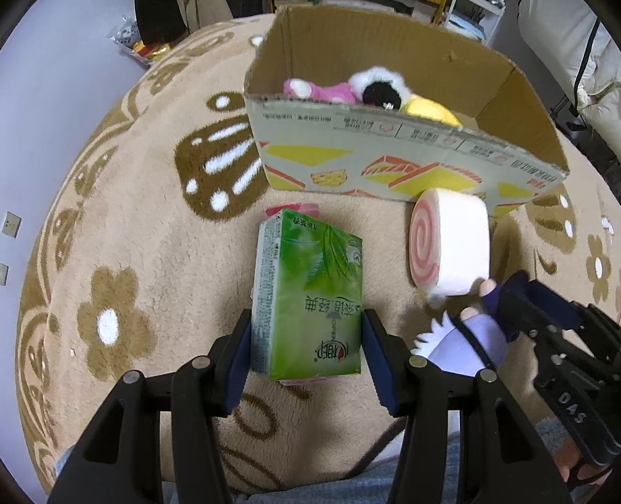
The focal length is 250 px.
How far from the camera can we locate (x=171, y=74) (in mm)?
277

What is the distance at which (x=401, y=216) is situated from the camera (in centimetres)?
20.7

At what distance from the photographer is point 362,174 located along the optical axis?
0.558 feet

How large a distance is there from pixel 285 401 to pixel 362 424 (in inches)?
2.69

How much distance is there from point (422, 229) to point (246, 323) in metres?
0.141

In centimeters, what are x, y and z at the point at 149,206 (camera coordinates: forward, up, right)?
(20.5, 4.5, -16.0)

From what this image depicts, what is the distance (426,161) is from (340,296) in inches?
4.11

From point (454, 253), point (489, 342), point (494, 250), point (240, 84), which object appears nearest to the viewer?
point (489, 342)

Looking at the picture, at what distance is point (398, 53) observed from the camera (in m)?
0.172

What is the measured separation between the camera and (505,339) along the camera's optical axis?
0.392 ft

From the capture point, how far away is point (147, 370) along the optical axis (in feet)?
0.547

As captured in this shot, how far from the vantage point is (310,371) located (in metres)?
0.093

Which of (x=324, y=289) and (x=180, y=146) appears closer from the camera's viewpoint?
(x=324, y=289)

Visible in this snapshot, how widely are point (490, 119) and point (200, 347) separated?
1.261ft

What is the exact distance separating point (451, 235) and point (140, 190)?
0.286 m

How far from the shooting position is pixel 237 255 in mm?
197

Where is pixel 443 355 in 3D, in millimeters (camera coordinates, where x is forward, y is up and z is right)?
(132, -67, 86)

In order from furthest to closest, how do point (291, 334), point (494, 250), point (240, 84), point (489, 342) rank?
point (240, 84) > point (494, 250) > point (489, 342) > point (291, 334)

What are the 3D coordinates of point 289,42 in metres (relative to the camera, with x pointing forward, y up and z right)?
(0.171, 0.199, -0.019)

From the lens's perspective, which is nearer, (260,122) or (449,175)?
(260,122)

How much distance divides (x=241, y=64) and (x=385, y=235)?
0.937 ft

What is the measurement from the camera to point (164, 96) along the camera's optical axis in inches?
9.19

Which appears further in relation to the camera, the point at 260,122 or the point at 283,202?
the point at 283,202
